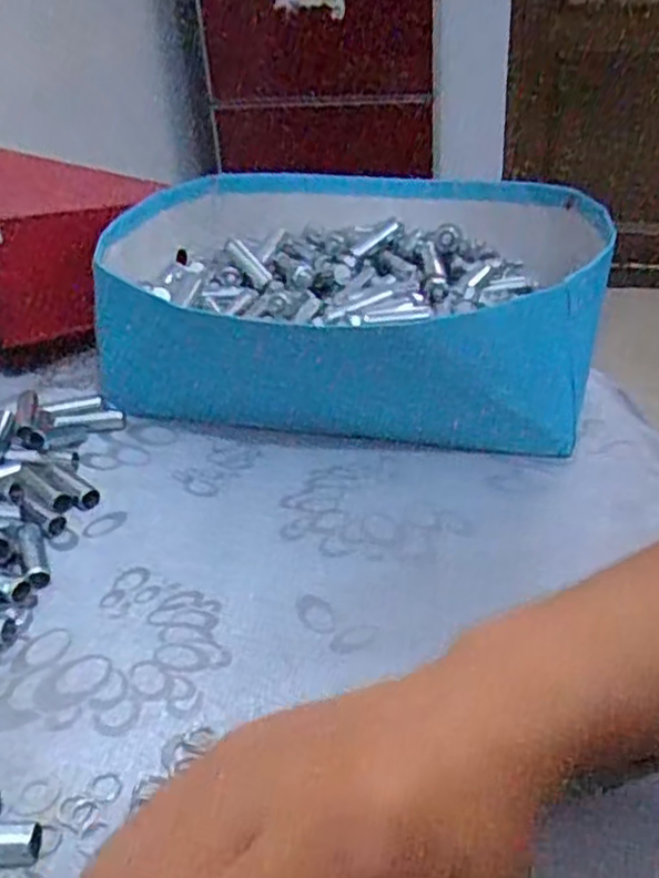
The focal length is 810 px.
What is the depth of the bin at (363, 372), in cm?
53.6
